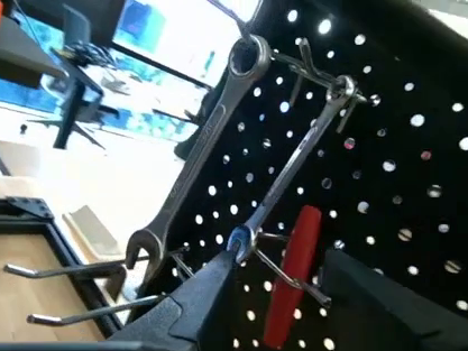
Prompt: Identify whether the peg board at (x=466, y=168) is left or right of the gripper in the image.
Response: right

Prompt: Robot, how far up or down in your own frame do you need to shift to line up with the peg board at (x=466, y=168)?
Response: 13 millimeters up

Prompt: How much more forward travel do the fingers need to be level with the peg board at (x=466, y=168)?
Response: 63 millimeters

